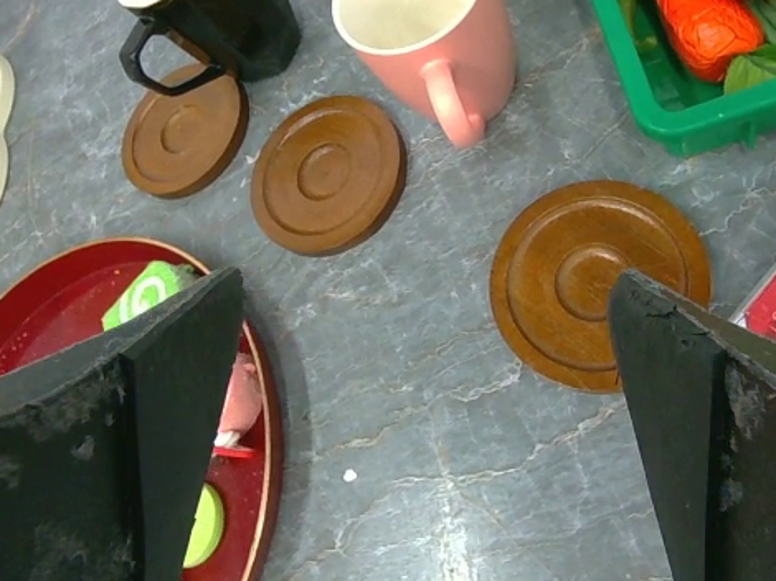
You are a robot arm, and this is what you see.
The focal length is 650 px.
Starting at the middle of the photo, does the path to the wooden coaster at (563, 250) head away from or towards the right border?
towards

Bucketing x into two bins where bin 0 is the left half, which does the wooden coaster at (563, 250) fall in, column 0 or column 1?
column 1

